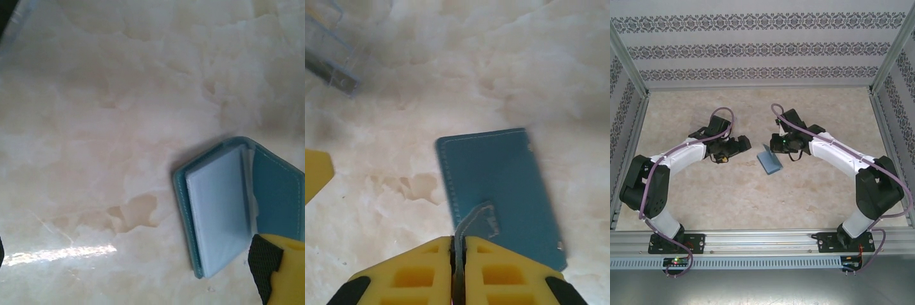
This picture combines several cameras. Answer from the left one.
(1) Along the approach direction, how far must the gripper still advance to reach the card holder at <279, 189>? In m, please. A rough figure will do. Tell me briefly.
Solution: Still 0.08 metres.
(2) L/R offset to the card holder at <279, 189> from the tips? In m, please. A rough figure will do. Tell me briefly.
Solution: Just about 0.11 metres right.
